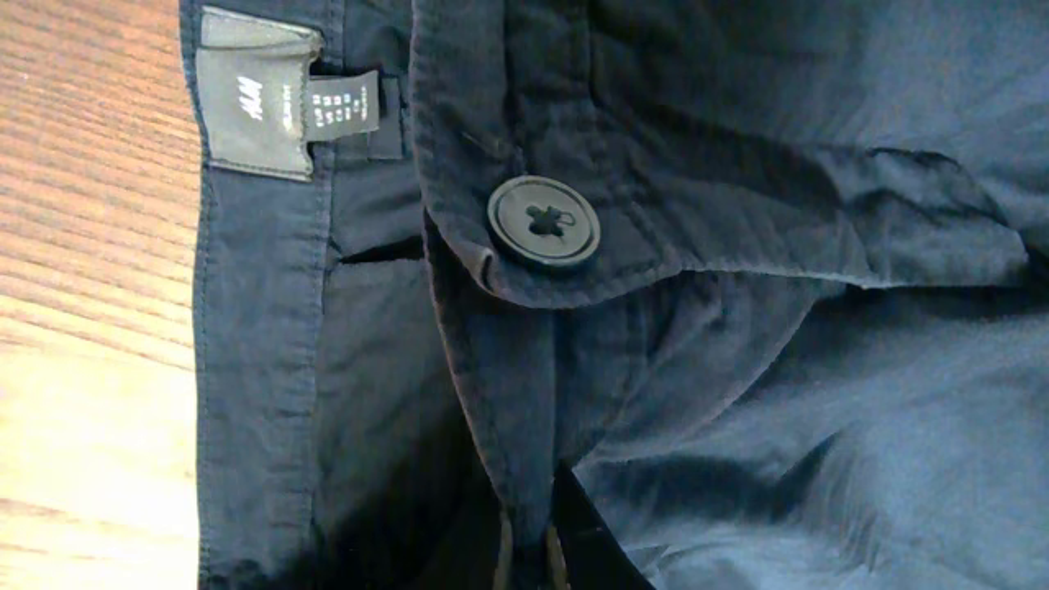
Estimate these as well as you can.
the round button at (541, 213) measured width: 3.1 centimeters
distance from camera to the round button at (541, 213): 14.7 centimeters
